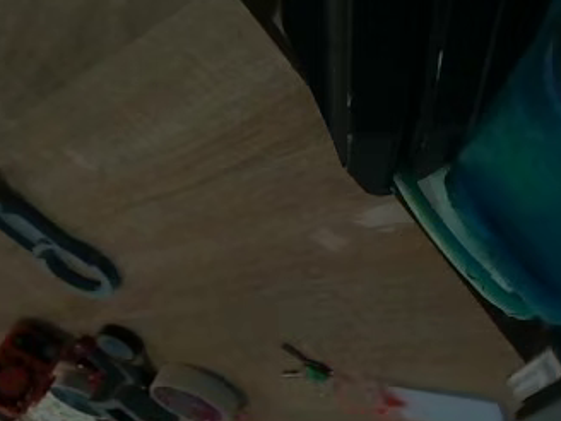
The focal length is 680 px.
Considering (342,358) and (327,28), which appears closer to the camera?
(327,28)

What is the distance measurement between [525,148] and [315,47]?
3.9 cm

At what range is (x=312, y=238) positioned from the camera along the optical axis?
409 mm

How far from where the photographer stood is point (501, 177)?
0.331 ft

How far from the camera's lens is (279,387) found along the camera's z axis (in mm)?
612

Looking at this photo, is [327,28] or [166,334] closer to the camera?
[327,28]

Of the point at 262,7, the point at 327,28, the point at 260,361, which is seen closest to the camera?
the point at 327,28

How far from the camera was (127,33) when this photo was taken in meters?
0.33

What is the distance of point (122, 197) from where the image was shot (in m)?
0.45

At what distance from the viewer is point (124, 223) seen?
1.570 feet

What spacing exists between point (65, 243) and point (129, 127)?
171 mm

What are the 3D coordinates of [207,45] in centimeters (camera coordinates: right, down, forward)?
(-3.2, -7.4, 31.7)

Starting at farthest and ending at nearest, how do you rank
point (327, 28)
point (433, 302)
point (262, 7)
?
point (433, 302)
point (262, 7)
point (327, 28)

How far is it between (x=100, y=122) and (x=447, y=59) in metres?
0.34

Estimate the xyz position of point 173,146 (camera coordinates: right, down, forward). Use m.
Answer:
(-0.058, -0.035, 0.388)

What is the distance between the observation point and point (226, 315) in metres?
0.54

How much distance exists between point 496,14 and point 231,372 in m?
0.58

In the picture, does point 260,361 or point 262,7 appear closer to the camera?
point 262,7

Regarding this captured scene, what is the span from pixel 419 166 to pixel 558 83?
0.02 m

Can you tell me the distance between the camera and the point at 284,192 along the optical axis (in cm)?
38.3

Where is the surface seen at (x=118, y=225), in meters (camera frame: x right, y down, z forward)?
(-0.110, 0.011, 0.484)

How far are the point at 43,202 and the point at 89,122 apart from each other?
124 mm

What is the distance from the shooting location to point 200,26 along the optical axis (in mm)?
310
